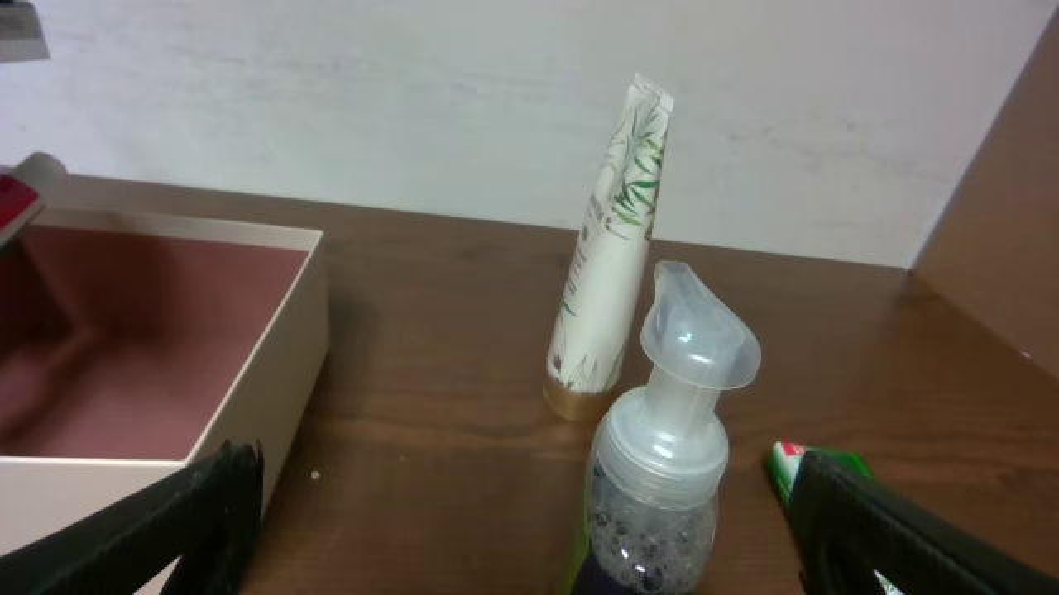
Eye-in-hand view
Do you know how wide the white leaf-printed tube at <601, 291> is?
Options: 40mm | 58mm
=> 40mm
I'm curious how long the white leaf-printed tube at <601, 291> is.
Options: 207mm | 293mm
=> 207mm
Estimate the camera's range to the bottle at <659, 447>.
Options: 257mm | 166mm
=> 166mm
